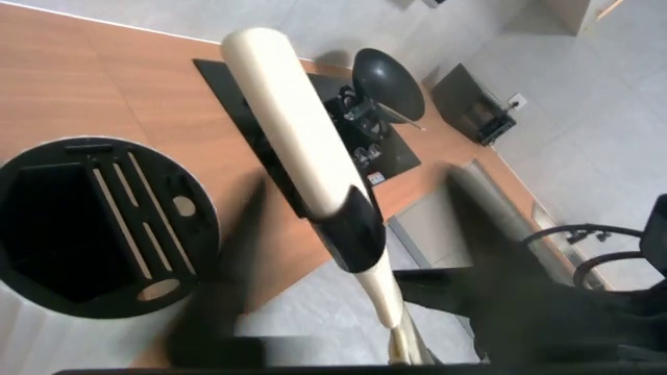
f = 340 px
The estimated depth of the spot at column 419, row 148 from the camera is 1.11 meters.
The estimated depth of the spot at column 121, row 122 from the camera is 0.47 meters.
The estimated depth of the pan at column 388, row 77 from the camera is 1.04 meters.
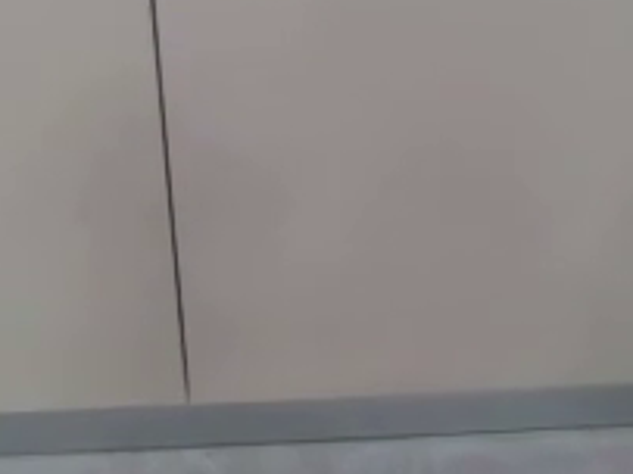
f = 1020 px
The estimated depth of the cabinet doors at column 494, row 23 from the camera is 0.67 meters.
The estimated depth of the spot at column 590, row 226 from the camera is 0.79 meters.
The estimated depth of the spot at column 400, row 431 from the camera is 0.97 meters.
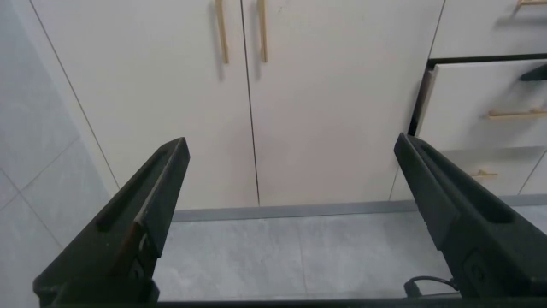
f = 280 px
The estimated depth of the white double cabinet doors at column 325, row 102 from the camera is 0.66 meters.
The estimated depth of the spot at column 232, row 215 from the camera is 0.93 meters.
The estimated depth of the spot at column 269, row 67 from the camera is 0.60 meters.
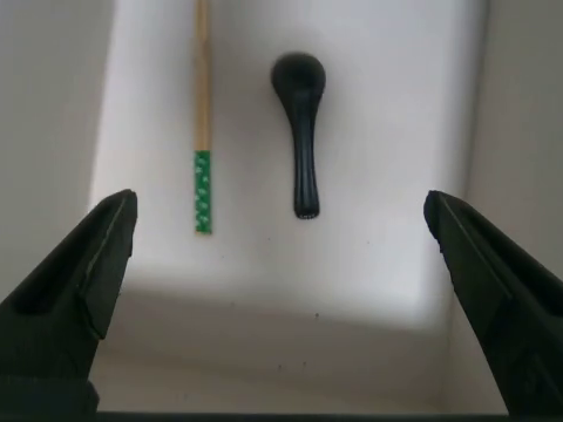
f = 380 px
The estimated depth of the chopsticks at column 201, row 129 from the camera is 0.34 meters.
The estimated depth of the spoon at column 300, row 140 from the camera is 0.33 meters.
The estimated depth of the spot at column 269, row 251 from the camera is 0.34 meters.
